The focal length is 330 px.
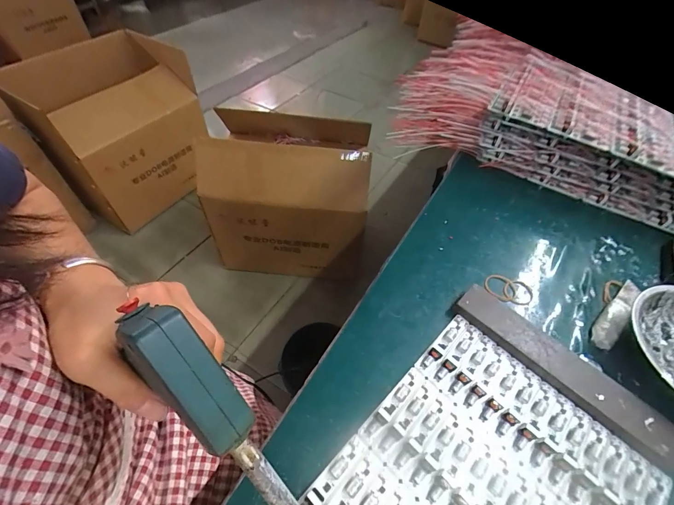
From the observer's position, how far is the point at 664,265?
380 mm

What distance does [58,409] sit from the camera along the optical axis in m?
0.199

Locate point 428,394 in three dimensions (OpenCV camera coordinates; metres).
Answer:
(0.077, 0.120, 0.279)

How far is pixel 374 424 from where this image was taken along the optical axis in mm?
260

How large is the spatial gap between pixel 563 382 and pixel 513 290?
96 mm

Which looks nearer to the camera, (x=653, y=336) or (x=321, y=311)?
(x=653, y=336)

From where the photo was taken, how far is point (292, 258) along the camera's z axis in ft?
3.539

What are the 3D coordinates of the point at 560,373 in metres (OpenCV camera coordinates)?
(0.193, 0.104, 0.284)

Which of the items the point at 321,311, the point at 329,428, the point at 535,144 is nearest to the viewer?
the point at 329,428

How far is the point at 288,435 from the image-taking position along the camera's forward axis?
25.9cm

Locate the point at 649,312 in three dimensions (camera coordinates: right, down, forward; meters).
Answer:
(0.305, 0.059, 0.322)

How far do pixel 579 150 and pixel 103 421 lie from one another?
1.886 feet

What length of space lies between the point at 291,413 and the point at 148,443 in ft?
0.459

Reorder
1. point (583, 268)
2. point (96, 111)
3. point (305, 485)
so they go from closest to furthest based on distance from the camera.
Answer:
point (305, 485) < point (583, 268) < point (96, 111)

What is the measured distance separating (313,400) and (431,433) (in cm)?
9.7

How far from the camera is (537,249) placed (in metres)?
0.376

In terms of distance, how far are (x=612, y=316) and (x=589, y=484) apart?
0.165 meters

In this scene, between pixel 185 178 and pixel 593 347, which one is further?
pixel 185 178

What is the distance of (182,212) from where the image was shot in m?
1.402

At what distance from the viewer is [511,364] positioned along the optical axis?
0.972 ft

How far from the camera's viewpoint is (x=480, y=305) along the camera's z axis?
0.320m

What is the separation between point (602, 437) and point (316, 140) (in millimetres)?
977
